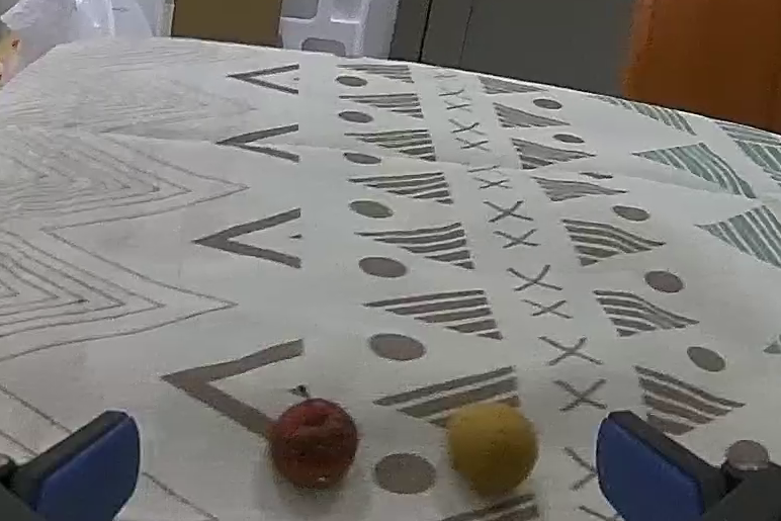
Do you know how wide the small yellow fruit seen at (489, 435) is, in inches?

Roughly 1.0 in

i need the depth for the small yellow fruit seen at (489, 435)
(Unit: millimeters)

Roughly 210 mm

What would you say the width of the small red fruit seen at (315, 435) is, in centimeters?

Roughly 2.6 cm

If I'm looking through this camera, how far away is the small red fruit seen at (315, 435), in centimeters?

Roughly 20.3 cm

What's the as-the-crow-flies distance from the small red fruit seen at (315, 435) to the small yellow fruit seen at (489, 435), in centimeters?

Roughly 5.0 cm

